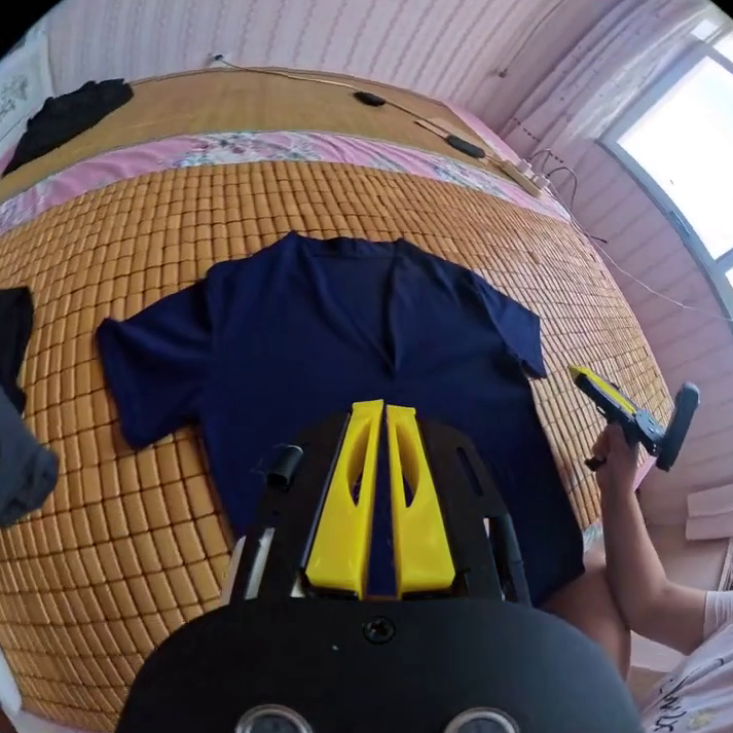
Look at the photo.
Tell me the distance from the viewpoint to the dark blue short sleeve shirt at column 355, row 351. In centimetres, please. Just the number.
41.3
Estimate depth: point column 200, row 480. In centimetres, please. Just the number.
28.1
how far away is point column 341, row 148 from the camera in this shot
In centimetres, please. Just the number.
68.9
Does point column 549, row 350 lie farther from the camera than point column 325, row 325? Write 1 for yes and 0 for no.
1
What's the depth to point column 522, row 357 (centimetres)? Just the number.
50.5
what is distance of point column 618, row 300 to the camera
In centimetres, please. Just the number.
91.8
